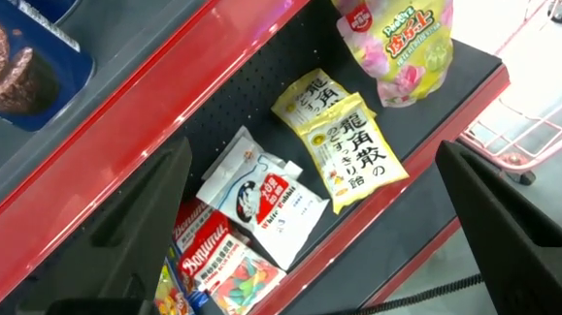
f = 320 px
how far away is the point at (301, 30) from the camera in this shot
0.614 meters
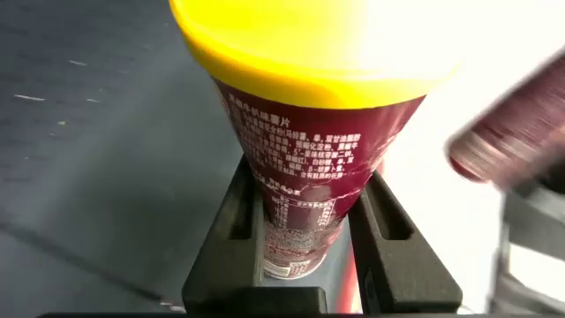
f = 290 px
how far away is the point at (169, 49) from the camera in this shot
0.386 meters
